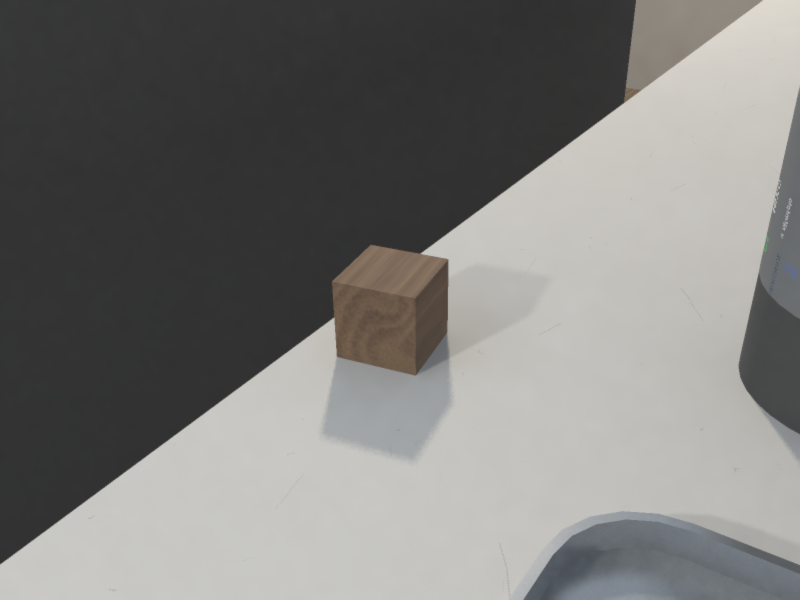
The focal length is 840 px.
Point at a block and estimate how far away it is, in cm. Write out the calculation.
Position in the image: (391, 308)
Edges: (379, 366), (400, 250)
Size in pixels = sqrt((400 - 379)^2 + (366 - 250)^2) = 118 px
Physical size: about 4.6 cm
Depth = focal length * physical size / size in pixels = 840 * 4.6 / 118 = 32.7 cm
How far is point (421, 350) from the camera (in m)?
0.315
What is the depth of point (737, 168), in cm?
49.4
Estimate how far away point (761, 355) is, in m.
0.291
